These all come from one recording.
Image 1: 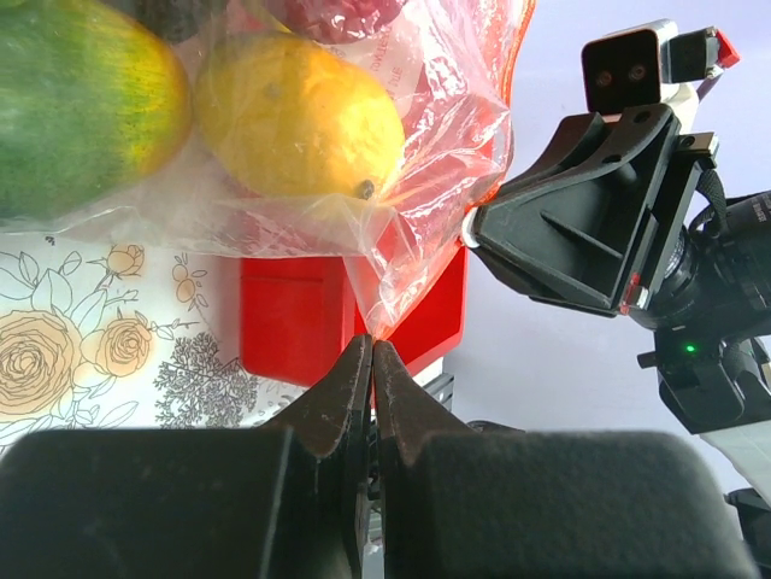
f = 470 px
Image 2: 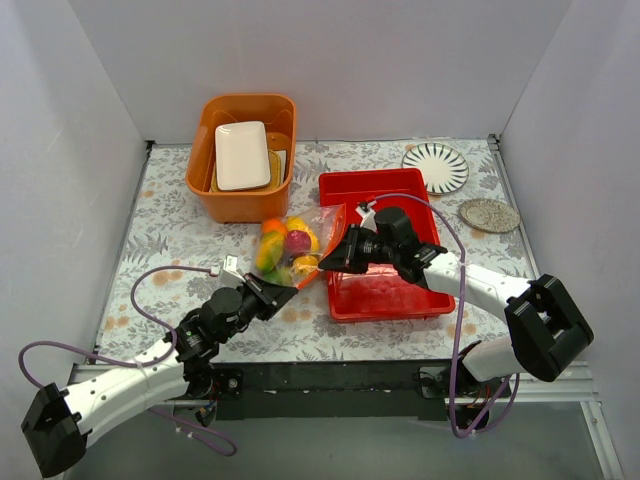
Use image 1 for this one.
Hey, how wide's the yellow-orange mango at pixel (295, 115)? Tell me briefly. Something like 0.06 m.
